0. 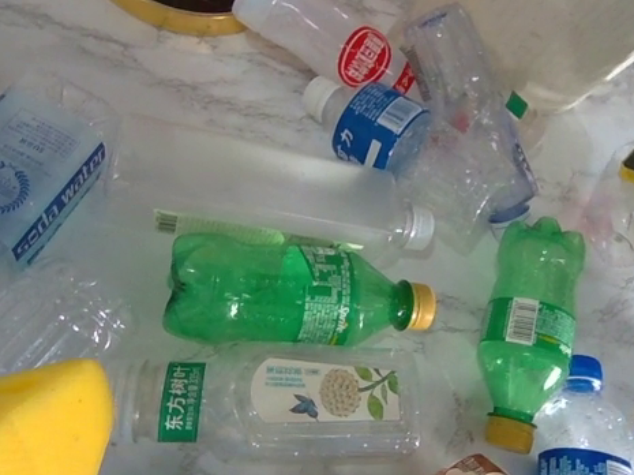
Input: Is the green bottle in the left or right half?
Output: right
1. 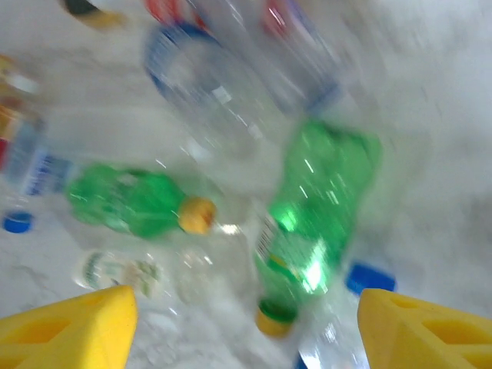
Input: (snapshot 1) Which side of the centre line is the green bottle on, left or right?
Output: right
